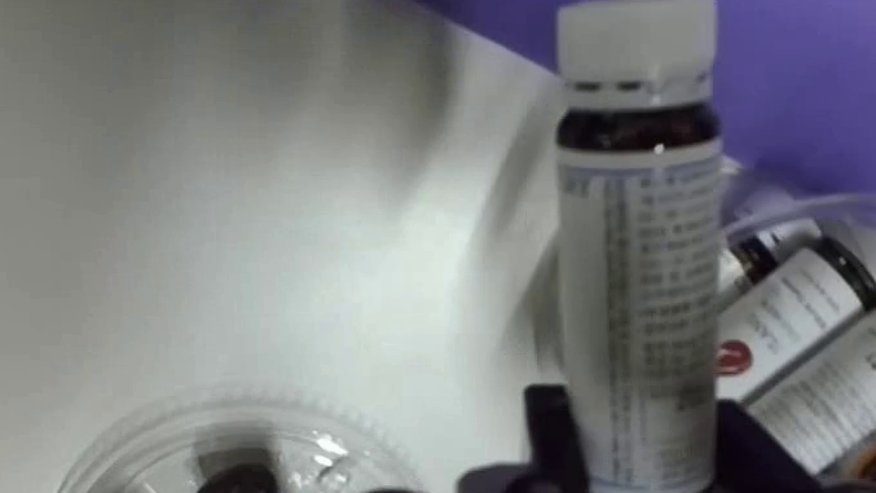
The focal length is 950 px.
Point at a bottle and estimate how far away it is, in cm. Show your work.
Location: (639, 265)
Opposite edges: (556, 256), (721, 258)
Apparent span = √((721 - 556)² + (258 - 256)²) = 165 px
Real span ≈ 2.6 cm
Depth = focal length · real span / apparent span = 950 · 2.6 / 165 = 15.0 cm
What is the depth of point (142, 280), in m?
0.255
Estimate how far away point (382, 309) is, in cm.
27.0
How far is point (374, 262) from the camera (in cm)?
26.4
